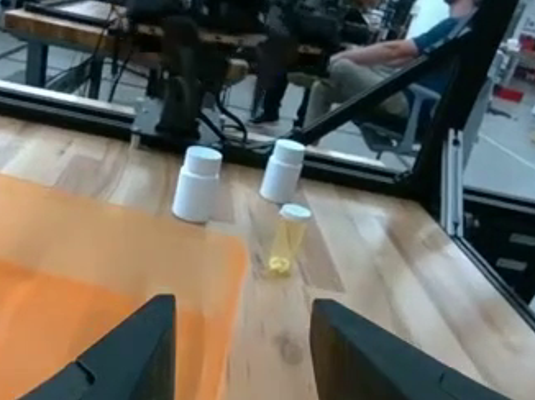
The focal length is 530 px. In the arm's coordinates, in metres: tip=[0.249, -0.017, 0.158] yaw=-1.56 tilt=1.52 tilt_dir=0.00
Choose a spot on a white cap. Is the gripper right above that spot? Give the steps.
White cap: at (294, 212)
Spot straight below the gripper: below the image
Error right in the image ≈ 0.092 m
Error up in the image ≈ 0.364 m
Image right, in the arm's axes = (cos(yaw), sin(yaw)) = (cos(-1.56), sin(-1.56)) = (0.011, -1.000)
Image up, in the arm's axes = (-sin(yaw), cos(yaw)) = (1.000, 0.011)
Move = error right × image right + error up × image up = 0.092 × (0.011, -1.000) + 0.364 × (1.000, 0.011) = (0.365, -0.088) m
Goal = tip + move = (0.249, -0.017) + (0.365, -0.088) = (0.614, -0.105) m
Distance to move = √(0.365² + (-0.088)²) = 0.375 m
Lined up (within 0.02 m)? 0.375 ≥ 0.02, so no
